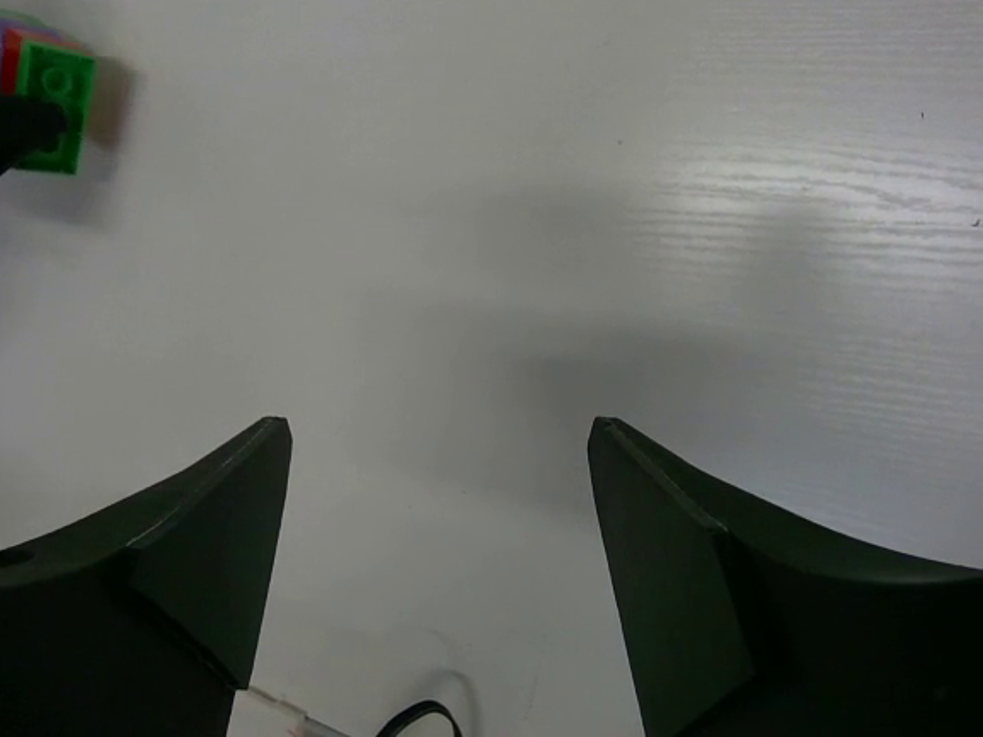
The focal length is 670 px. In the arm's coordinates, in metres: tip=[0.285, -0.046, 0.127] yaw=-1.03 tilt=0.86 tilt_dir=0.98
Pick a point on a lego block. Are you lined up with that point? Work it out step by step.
Lego block: at (53, 72)
Where the gripper would land if it went straight down: (596, 357)
Error right in the picture ≈ -0.261 m
Error up in the picture ≈ 0.137 m
Picture right, in the arm's axes = (cos(yaw), sin(yaw)) = (cos(-1.03), sin(-1.03)) = (0.515, -0.857)
Picture up, in the arm's axes = (-sin(yaw), cos(yaw)) = (0.857, 0.515)
Move = error right × picture right + error up × picture up = -0.261 × (0.515, -0.857) + 0.137 × (0.857, 0.515) = (-0.017, 0.294) m
Goal = tip + move = (0.285, -0.046) + (-0.017, 0.294) = (0.268, 0.248) m
Length of the move = √((-0.017)² + 0.294²) = 0.294 m
Lined up (within 0.02 m)? 0.294 ≥ 0.02, so no
